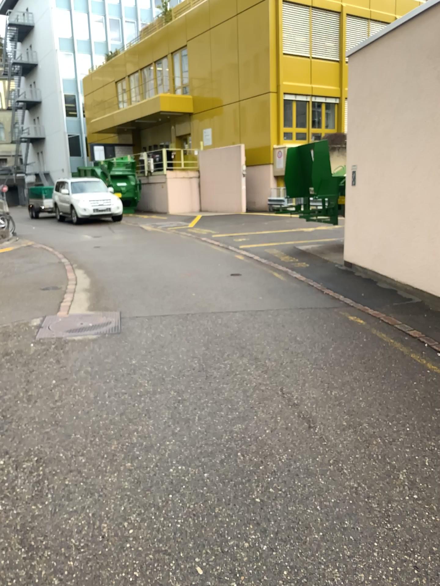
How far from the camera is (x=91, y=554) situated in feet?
6.86

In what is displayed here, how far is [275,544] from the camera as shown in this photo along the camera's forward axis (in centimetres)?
214

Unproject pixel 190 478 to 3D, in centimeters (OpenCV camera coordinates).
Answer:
(-15, 102, 260)

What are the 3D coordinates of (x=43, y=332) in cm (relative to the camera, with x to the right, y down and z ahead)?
(-173, 45, 484)

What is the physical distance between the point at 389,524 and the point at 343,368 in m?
1.84

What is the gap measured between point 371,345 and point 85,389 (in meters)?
2.55

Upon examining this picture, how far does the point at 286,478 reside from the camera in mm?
2596

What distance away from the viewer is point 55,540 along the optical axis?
217 centimetres

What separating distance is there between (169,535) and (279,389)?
1662mm

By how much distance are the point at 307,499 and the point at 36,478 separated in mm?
1415

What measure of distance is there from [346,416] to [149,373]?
158 centimetres

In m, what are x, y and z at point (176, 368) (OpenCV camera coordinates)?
(-0.35, 0.67, 4.02)

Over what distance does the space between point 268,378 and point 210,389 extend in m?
0.50

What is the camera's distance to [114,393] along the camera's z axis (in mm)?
3588

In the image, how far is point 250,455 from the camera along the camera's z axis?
280 cm

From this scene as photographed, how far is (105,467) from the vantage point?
2701mm

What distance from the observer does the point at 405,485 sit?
255 centimetres

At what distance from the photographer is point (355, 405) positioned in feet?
11.2
